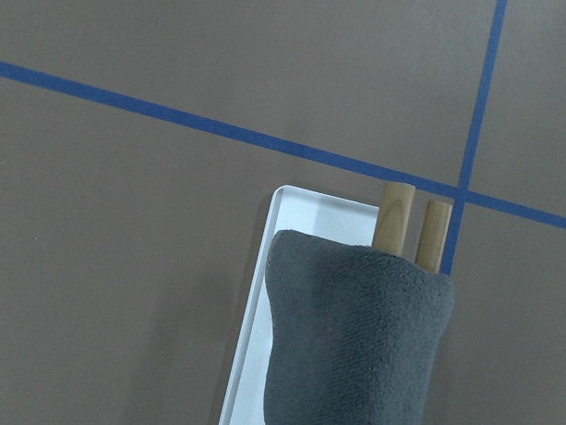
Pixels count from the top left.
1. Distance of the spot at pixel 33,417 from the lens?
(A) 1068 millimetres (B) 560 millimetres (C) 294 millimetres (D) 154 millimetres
C
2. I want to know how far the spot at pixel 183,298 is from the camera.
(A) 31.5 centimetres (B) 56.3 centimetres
A
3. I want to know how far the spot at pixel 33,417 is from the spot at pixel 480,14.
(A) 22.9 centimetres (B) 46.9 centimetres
B
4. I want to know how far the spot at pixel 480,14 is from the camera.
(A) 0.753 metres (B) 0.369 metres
B
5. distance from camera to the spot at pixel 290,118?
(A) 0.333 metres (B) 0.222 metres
A
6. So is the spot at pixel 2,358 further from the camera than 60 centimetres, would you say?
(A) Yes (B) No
B
